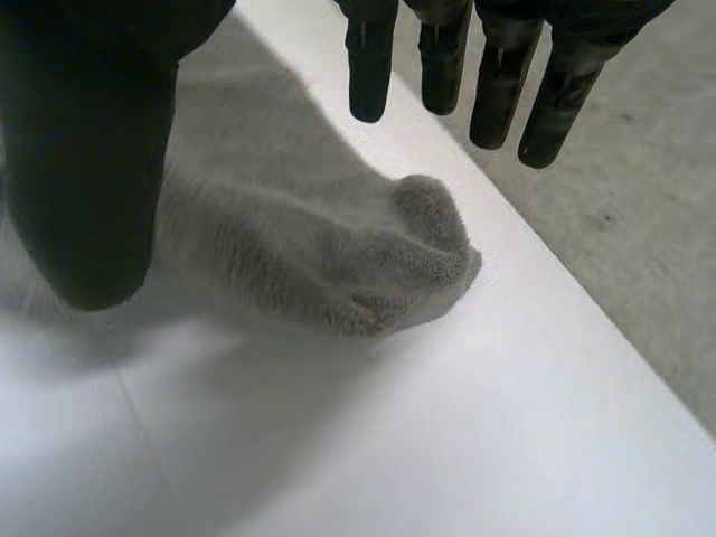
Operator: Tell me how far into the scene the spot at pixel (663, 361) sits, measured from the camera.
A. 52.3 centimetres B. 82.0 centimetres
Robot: A
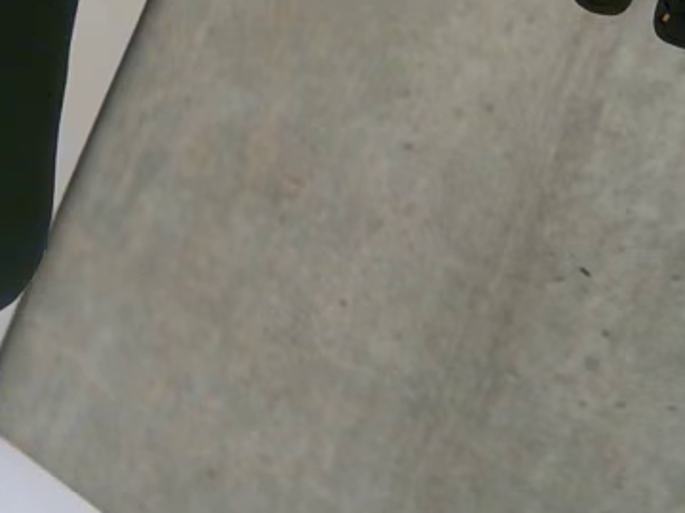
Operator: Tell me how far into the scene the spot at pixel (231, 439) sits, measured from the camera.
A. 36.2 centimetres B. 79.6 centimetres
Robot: B
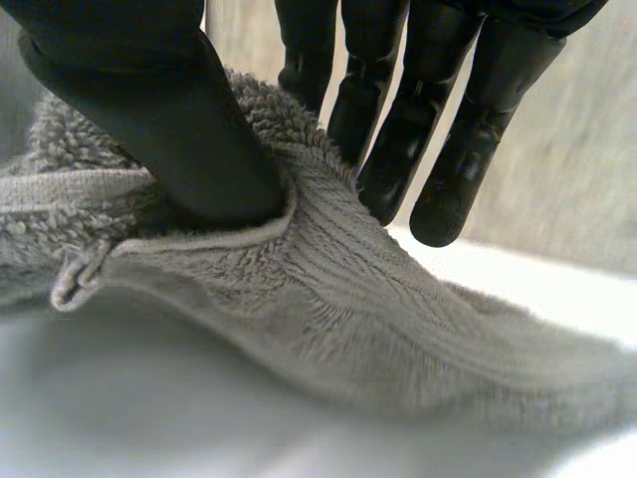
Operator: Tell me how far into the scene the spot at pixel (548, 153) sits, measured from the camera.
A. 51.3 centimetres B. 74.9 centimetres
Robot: A
